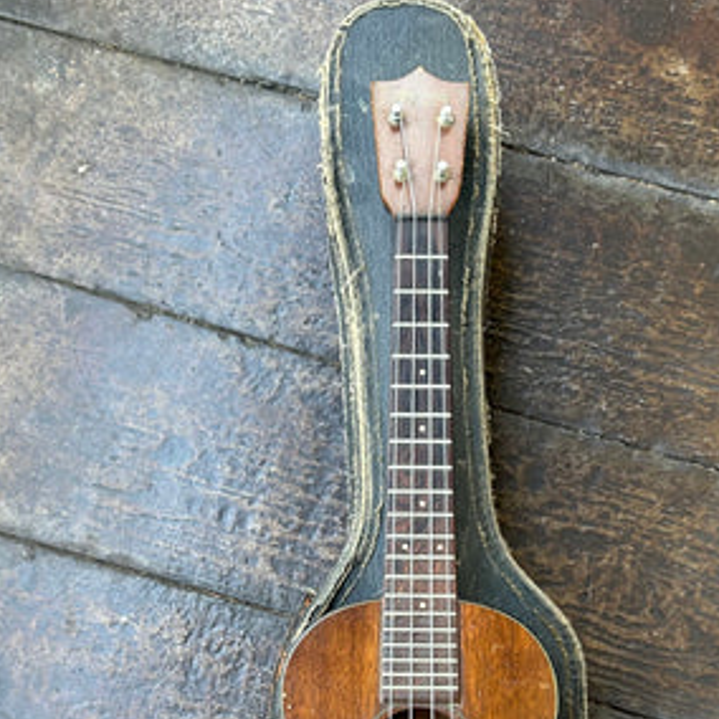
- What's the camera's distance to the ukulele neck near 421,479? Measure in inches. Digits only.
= 37.5
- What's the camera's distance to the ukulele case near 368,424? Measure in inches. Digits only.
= 39.2
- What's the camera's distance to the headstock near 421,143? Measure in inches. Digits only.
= 38.2
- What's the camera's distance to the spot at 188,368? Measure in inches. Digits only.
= 42.7
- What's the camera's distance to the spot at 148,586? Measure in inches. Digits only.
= 42.3
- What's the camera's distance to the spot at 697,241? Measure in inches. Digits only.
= 42.8
